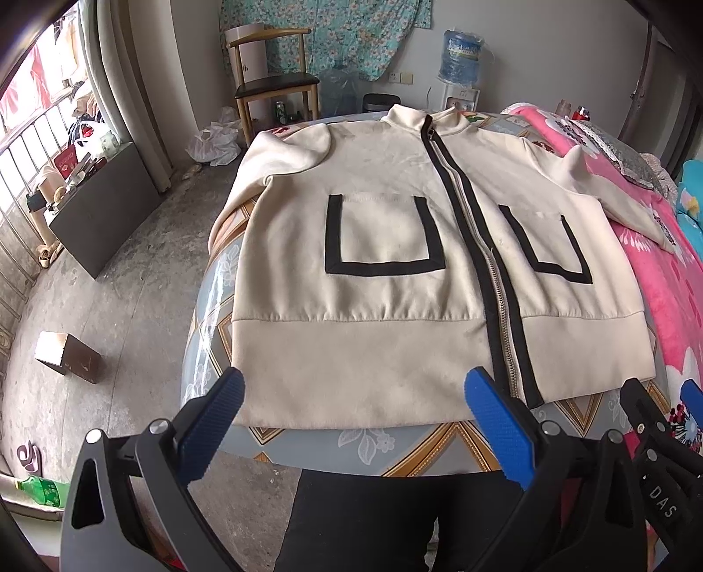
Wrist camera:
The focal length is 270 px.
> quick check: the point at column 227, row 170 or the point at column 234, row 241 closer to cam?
point at column 234, row 241
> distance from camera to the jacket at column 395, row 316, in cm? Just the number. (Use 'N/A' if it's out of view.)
22.0
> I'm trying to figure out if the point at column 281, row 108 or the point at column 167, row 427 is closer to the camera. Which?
point at column 167, row 427
